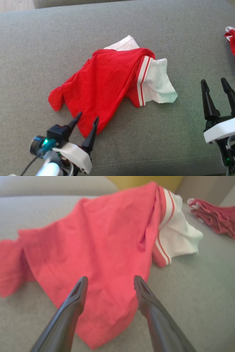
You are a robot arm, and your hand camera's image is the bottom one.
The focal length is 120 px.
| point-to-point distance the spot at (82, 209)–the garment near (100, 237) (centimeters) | 6.1 |
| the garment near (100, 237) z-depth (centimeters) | 17.4 |
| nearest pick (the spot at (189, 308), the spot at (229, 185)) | spot at (189, 308) |
